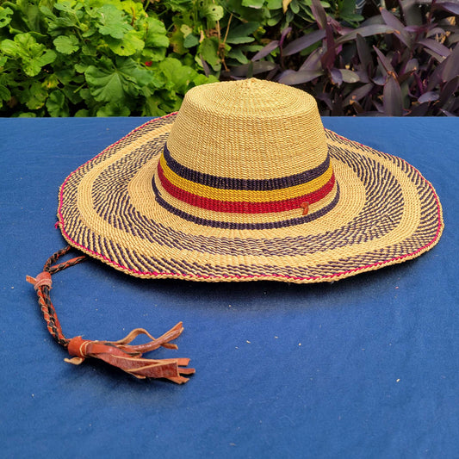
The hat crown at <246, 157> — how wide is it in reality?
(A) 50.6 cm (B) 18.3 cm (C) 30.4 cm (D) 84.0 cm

B

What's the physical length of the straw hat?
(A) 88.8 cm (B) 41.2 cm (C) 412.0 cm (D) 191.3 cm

B

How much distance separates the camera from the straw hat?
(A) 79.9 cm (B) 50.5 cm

A

